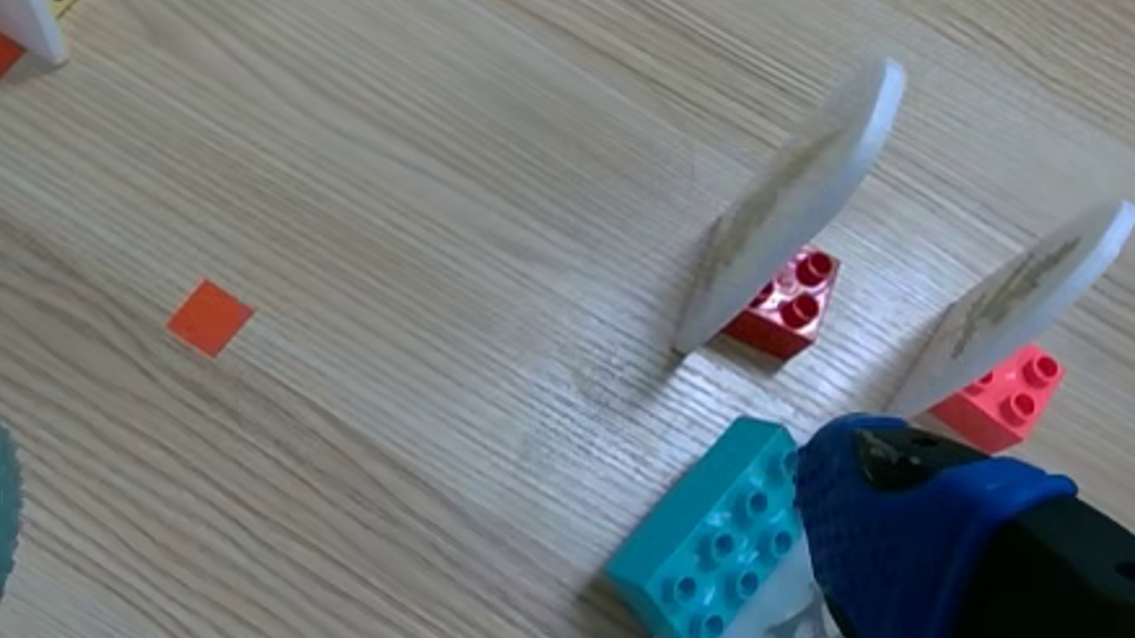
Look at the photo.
what length is the teal brick @ (698,558)
Tell me briefly.

The true length of the teal brick @ (698,558), not its pixel size, is 6.7 centimetres.

Does the teal brick @ (698,558) stretch wider than 9 centimetres? Yes or no?

no

What's the camera depth reading for the teal brick @ (698,558)? Tell me briefly.

From the lens, the teal brick @ (698,558) is about 28.3 centimetres away.

